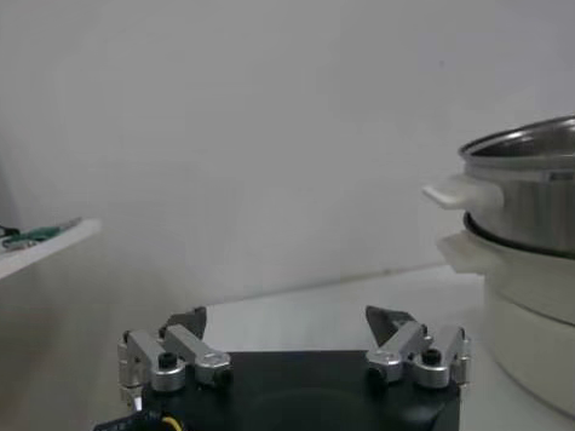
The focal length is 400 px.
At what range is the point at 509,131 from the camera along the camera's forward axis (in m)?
0.455

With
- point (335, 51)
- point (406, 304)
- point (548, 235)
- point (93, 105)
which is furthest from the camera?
point (93, 105)

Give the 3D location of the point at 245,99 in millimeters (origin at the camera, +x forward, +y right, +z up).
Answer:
(656, -71, 190)

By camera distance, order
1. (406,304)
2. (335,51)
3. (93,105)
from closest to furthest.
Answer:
(406,304) < (335,51) < (93,105)

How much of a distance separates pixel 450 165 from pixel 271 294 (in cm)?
37.3

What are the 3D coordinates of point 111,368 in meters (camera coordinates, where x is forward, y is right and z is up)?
(0.786, -0.359, -0.312)

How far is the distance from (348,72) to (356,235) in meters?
0.267

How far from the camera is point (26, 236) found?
1.655 ft

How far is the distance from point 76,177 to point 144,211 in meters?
0.141

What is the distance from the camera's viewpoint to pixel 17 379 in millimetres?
813

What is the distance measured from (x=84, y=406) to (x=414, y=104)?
0.874 m

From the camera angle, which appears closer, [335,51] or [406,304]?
[406,304]

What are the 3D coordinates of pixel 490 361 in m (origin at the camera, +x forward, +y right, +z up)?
(0.420, 0.211, -0.151)

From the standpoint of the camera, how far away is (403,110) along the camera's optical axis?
0.640 metres

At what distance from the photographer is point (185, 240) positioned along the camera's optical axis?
0.715 metres

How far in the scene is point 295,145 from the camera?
26.18 inches

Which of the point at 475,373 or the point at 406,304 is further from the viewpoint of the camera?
the point at 406,304

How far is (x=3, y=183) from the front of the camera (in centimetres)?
72.1

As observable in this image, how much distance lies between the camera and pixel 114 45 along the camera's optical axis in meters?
0.655

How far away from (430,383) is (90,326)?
77.8cm

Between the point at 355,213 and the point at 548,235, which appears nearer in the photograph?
the point at 548,235

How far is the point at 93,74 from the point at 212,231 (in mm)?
339

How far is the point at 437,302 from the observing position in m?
0.565
